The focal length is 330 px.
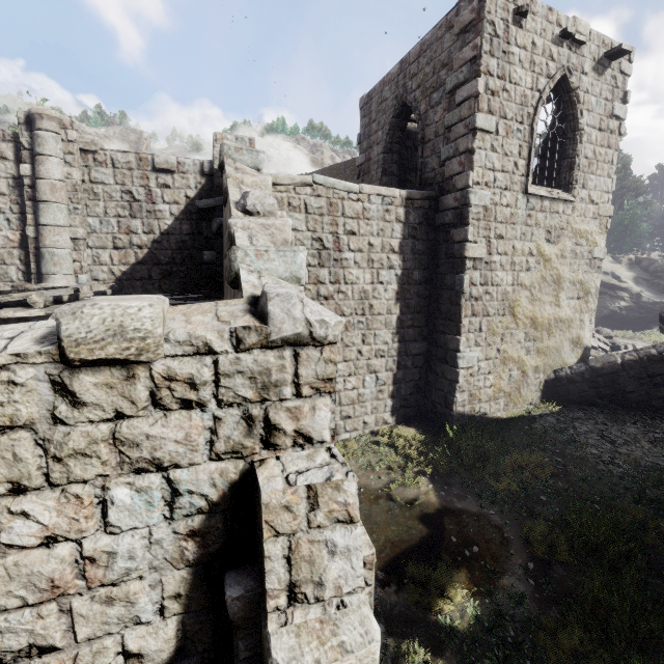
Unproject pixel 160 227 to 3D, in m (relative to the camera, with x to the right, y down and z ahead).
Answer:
(-5.49, -3.33, 10.62)

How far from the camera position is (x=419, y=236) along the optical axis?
368 inches

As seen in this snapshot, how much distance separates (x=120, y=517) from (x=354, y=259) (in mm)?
7215

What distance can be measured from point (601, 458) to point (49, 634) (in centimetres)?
1061

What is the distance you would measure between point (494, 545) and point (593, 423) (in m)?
5.82

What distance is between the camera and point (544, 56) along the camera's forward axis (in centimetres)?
854

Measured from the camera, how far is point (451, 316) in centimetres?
904

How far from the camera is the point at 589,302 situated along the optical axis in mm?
10898

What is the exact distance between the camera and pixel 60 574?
8.52 feet

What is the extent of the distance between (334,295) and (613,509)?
291 inches

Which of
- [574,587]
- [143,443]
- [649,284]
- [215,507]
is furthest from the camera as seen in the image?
[649,284]

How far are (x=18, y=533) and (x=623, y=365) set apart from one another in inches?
510

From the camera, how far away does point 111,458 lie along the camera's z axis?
2.58 meters

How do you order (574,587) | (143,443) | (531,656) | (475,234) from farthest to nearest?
(475,234) → (574,587) → (531,656) → (143,443)

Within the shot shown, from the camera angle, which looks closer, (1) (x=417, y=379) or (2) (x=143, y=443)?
(2) (x=143, y=443)

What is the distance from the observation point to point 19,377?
7.58ft

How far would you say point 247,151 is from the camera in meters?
6.84

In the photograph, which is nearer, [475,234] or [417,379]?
[475,234]

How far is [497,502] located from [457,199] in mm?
7237

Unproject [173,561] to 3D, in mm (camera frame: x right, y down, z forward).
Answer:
(-1365, 1983, 2865)

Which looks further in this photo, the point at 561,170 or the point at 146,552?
the point at 561,170

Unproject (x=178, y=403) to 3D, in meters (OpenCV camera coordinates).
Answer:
(-1.23, 0.57, 2.67)

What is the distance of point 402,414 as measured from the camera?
33.0 ft
